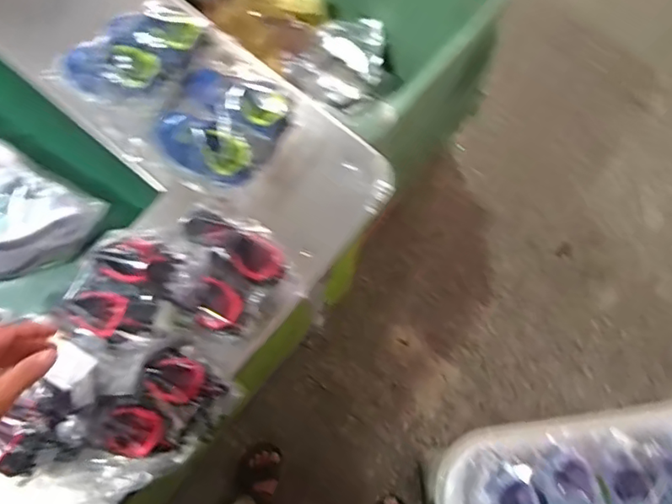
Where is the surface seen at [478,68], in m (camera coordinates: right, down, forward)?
(0.280, -0.361, 1.115)

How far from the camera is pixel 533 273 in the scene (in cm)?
157.0

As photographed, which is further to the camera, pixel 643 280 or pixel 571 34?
pixel 571 34

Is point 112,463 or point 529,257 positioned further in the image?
point 529,257

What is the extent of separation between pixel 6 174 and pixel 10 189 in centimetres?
2.2

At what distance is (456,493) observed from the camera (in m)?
0.78

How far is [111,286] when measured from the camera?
26.22 inches

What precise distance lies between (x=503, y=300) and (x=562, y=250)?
20.8cm

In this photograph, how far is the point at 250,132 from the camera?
77.9 cm

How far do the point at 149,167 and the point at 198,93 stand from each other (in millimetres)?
126

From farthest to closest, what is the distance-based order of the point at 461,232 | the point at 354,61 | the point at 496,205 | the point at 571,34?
the point at 571,34
the point at 496,205
the point at 461,232
the point at 354,61

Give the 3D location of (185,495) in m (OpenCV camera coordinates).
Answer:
(-0.349, 0.568, 1.319)

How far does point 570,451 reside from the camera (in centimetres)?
74.1

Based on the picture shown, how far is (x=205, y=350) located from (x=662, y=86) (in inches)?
68.64

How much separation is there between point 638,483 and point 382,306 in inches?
32.68

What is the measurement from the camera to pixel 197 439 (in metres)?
0.69

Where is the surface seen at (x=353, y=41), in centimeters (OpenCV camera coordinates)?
(4.2, -50.4, 135.7)

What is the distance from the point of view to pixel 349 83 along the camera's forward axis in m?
1.35

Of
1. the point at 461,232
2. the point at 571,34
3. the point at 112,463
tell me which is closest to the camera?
the point at 112,463

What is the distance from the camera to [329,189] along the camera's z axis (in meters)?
0.81

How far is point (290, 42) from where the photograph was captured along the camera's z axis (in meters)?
1.39

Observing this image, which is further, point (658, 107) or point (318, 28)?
point (658, 107)

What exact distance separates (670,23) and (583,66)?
0.28 meters
